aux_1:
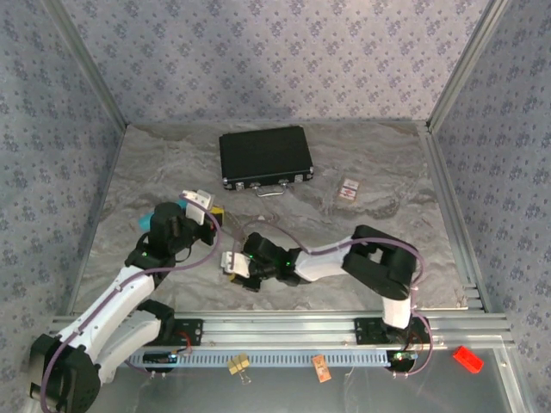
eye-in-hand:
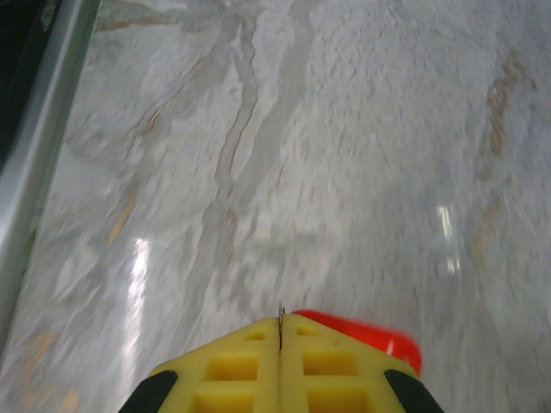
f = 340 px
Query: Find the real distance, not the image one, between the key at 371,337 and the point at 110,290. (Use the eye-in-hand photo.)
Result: 9.1 cm.
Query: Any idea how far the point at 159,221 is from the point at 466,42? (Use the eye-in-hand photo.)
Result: 17.8 cm.
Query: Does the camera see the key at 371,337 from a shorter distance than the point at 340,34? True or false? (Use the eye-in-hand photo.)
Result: True.
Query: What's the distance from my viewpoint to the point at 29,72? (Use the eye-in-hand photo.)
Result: 15.7 cm.
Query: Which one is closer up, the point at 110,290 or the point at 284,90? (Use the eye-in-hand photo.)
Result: The point at 110,290.
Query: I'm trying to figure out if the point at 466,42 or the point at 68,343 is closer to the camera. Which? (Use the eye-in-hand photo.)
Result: The point at 68,343.
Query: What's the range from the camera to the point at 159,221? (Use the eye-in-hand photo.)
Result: 13.0 cm.
